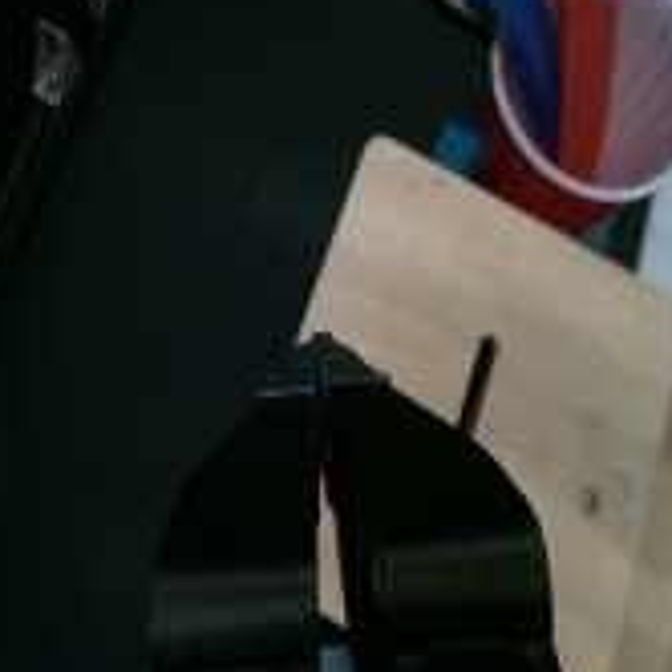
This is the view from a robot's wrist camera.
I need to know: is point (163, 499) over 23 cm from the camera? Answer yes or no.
Yes.
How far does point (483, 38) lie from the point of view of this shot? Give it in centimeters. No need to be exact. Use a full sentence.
In camera coordinates, point (483, 38) has a depth of 45 cm.
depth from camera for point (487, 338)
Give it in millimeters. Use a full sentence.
From the lens, point (487, 338) is about 276 mm away.
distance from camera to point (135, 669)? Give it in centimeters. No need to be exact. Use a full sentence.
Relative to the camera, point (135, 669) sits at a depth of 36 cm.
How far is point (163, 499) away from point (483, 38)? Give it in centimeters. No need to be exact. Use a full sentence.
Point (483, 38) lies at a distance from point (163, 499) of about 32 cm.
